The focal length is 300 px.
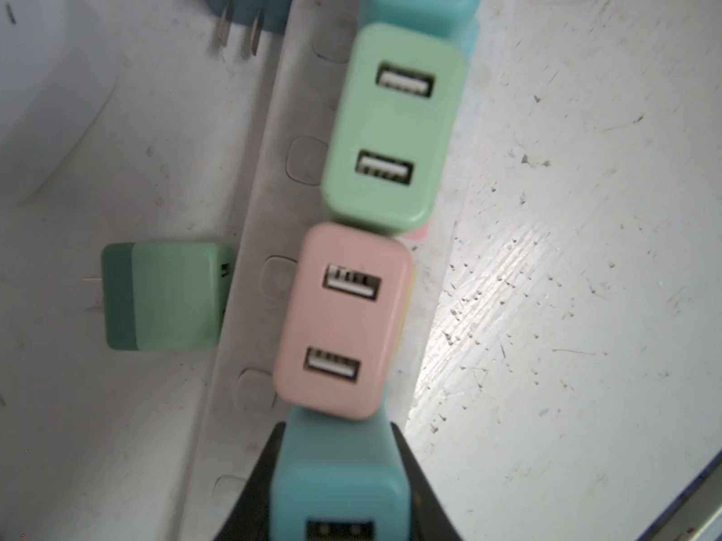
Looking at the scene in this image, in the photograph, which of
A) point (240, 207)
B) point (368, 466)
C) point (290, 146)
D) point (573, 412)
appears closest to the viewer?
point (368, 466)

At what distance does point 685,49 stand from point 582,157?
6.1 cm

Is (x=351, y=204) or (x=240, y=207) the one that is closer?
(x=351, y=204)

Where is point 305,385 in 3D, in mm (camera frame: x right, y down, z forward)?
(-13, 25, 70)

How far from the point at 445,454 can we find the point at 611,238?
0.405ft

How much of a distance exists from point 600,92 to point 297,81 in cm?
13.6

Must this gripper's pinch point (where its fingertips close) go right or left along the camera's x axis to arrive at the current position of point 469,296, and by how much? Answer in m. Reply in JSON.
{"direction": "right", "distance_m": 0.059}

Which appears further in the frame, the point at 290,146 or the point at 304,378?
the point at 290,146

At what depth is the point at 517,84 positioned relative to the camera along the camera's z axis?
0.465 ft

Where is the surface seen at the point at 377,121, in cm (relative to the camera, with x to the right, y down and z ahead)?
(0.3, -3.0, 6.5)

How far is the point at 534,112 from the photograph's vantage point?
0.143m

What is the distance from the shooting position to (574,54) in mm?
142

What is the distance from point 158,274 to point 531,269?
0.534 ft

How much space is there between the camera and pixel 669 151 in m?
0.150

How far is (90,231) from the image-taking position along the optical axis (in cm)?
13.3

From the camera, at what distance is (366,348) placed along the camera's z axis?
0.070 m

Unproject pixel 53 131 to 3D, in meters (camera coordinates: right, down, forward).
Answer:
(-0.128, -0.054, 0.114)

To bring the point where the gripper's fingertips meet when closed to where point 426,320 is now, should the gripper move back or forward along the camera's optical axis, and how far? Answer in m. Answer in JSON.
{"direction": "forward", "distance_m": 0.023}

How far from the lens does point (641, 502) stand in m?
0.165

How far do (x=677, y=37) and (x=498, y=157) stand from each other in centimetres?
9.0

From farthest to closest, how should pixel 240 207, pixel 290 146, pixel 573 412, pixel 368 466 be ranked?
pixel 573 412, pixel 240 207, pixel 290 146, pixel 368 466

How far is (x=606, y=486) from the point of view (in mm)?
163

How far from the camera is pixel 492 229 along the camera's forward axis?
147mm

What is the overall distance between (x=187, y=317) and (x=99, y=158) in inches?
3.39

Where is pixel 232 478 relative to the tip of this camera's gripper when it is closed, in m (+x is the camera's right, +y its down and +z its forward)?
(-0.042, 0.028, 0.023)

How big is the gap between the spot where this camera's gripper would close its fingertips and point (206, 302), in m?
0.067
